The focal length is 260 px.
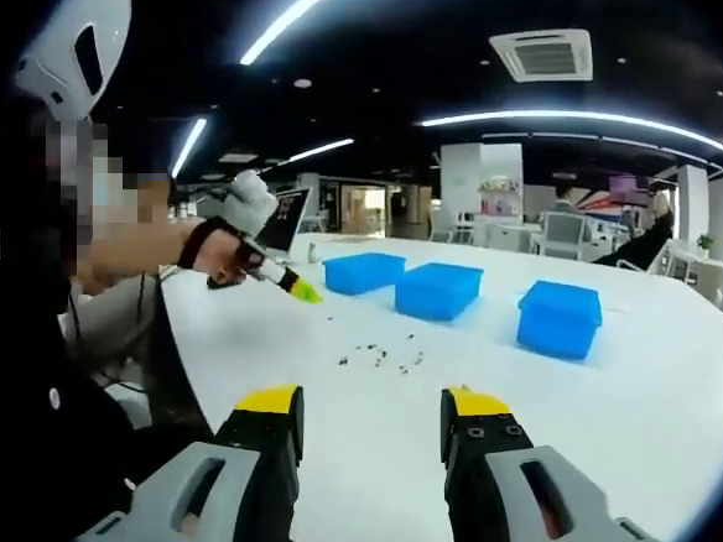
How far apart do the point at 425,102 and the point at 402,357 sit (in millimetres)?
3681

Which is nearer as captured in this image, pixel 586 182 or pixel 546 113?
pixel 546 113

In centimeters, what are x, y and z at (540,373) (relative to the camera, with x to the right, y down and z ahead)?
(20.0, 11.6, 22.7)

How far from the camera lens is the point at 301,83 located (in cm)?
256.0

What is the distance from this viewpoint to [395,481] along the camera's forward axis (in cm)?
13.2

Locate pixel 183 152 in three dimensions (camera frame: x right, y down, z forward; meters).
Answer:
(-3.400, -2.225, 3.738)

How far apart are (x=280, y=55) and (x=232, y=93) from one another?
41.69 inches

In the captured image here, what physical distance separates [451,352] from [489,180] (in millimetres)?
4123

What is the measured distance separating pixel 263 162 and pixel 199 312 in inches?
205.86

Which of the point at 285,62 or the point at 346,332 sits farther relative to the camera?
the point at 285,62

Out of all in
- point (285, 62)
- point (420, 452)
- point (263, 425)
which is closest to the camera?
point (263, 425)

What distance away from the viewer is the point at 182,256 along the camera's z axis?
0.28 metres

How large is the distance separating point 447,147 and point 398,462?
4909mm

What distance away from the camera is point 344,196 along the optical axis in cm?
464.3

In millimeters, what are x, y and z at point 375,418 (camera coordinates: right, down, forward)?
(11, 126, 197)

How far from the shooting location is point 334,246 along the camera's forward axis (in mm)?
1192

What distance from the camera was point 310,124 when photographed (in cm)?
379.6

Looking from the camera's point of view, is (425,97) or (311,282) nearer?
(311,282)

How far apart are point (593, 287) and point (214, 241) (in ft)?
2.65

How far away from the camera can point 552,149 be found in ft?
11.67

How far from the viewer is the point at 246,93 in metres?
2.62

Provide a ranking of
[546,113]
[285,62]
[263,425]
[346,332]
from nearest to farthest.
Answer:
[263,425] < [346,332] < [285,62] < [546,113]

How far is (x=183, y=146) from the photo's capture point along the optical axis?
3.56 m
